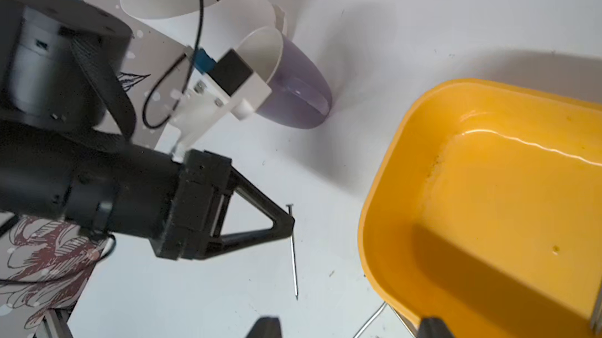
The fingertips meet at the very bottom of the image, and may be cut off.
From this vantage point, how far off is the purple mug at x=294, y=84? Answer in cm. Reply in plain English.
Roughly 35.0 cm.
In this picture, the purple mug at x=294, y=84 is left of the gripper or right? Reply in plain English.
My answer: left.
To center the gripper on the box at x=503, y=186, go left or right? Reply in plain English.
Right, no doubt.
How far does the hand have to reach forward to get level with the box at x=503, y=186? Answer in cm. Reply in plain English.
The box at x=503, y=186: 18.4 cm.
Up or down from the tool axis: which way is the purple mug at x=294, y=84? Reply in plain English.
It's down.
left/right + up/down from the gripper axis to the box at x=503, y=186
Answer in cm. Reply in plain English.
Shift 12.4 cm right and 8.7 cm down.
